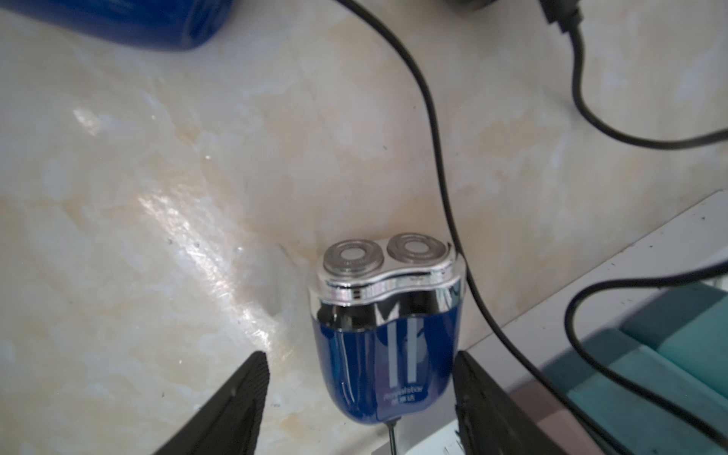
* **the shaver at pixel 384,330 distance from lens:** 0.081 meters.
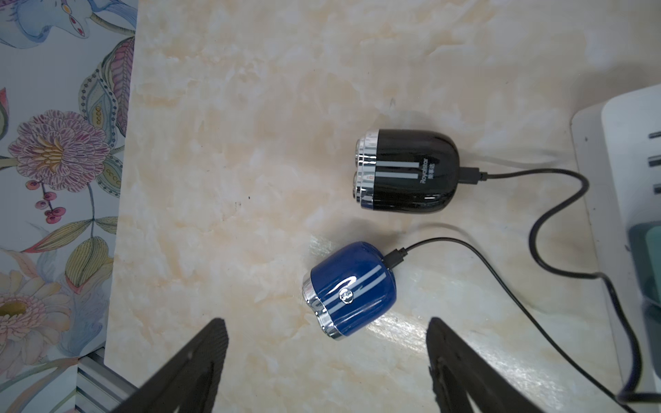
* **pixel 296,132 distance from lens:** 0.213 meters.
